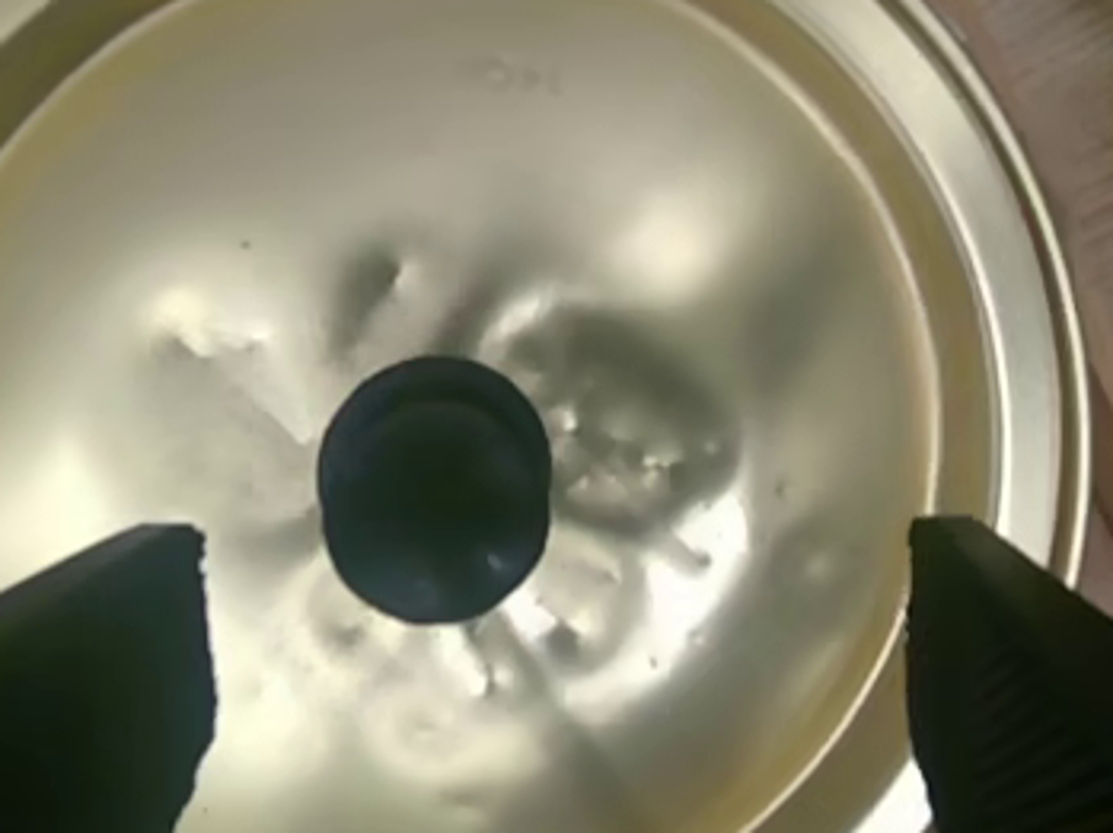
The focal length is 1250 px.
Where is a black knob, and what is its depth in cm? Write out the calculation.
Location: (435, 486)
Endpoints: (435, 355), (435, 623)
Size in the image = 623 - 355 = 268 px
True size: about 3.1 cm
Depth = focal length * true size / size in the image = 1250 * 3.1 / 268 = 14.5 cm
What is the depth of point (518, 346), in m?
0.157
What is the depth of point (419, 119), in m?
0.157
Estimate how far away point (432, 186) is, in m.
0.157
